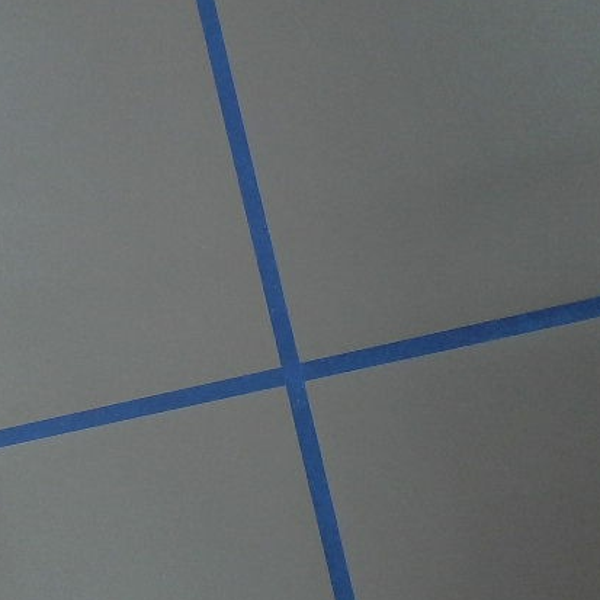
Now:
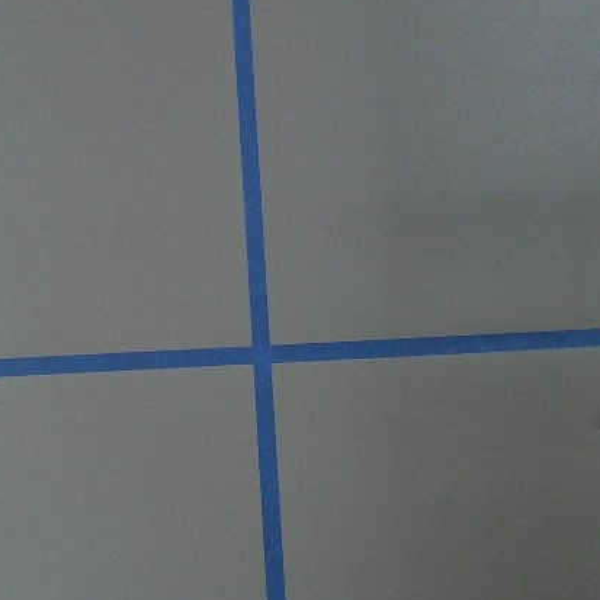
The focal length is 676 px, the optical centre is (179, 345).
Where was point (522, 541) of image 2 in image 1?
out of view
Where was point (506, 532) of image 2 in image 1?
[589, 520]
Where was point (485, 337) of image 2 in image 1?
[531, 315]
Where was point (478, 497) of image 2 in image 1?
[552, 487]
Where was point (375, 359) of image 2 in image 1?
[412, 359]
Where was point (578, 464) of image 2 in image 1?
out of view
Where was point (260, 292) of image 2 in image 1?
[280, 311]
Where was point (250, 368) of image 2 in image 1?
[284, 389]
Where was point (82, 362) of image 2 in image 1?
[117, 410]
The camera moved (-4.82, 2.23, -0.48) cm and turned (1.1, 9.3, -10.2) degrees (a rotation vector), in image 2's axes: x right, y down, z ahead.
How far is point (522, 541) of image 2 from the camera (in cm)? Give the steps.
Match in image 1: out of view, so can't triangulate
Estimated depth: about 36.3 cm
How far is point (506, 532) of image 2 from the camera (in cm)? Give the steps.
Match in image 1: (589, 520)
Lens distortion: small
Without the rotation = (589, 520) rotated by (-1.1, -9.3, 10.2) degrees = (419, 576)
Parallax in x = 419 - 506 = -87 px
Pixels from centre = 419 - 179 = 240 px
Depth = (focal length * move right - pixels from centre * move ahead) / parallax = (676 * (-4.82) - 240 * (-0.48)) / (-87) = (-3258.32 - (-115.2)) / (-87) = -3143.12 / (-87) = 36.1 cm
